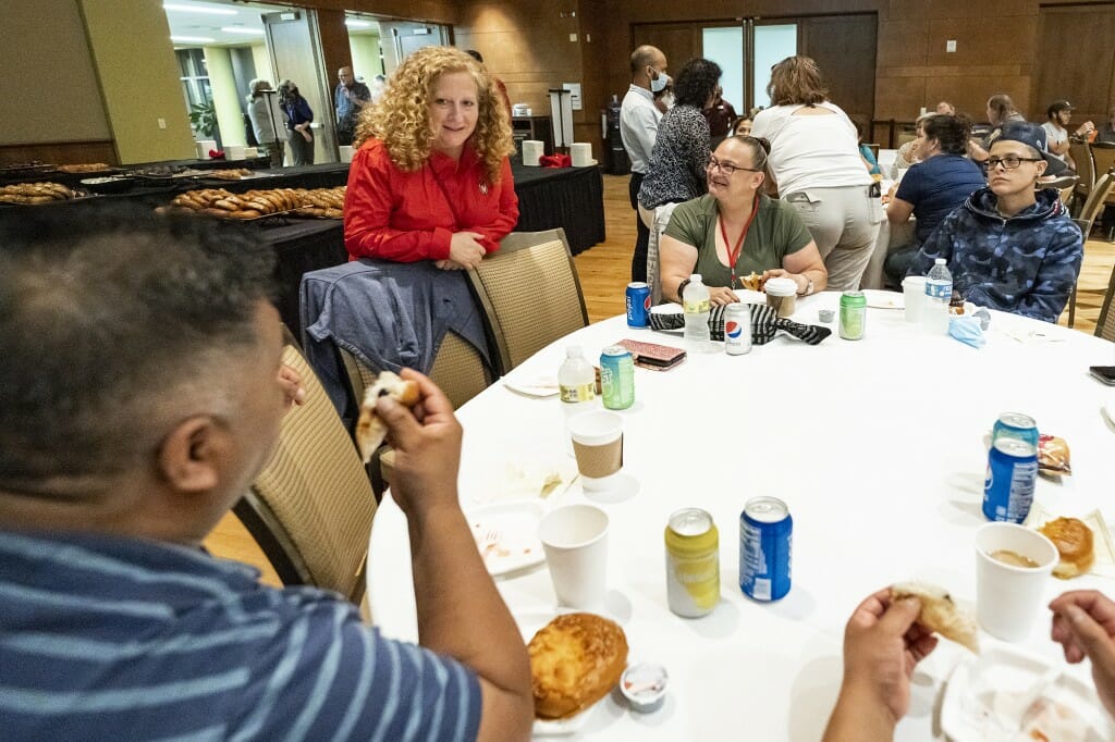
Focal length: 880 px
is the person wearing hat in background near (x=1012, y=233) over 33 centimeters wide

Yes

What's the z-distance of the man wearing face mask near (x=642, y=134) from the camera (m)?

Its depth is about 4.320 meters.

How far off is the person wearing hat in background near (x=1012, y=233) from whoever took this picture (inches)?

About 101.8 inches.

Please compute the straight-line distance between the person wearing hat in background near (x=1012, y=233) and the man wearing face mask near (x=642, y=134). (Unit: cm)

210.0 centimeters

